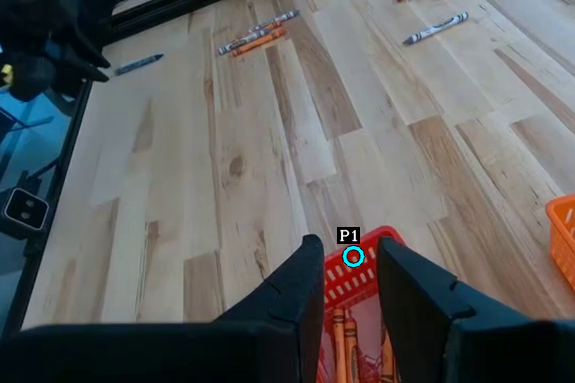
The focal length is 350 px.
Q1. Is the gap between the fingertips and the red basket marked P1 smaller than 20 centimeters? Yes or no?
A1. yes

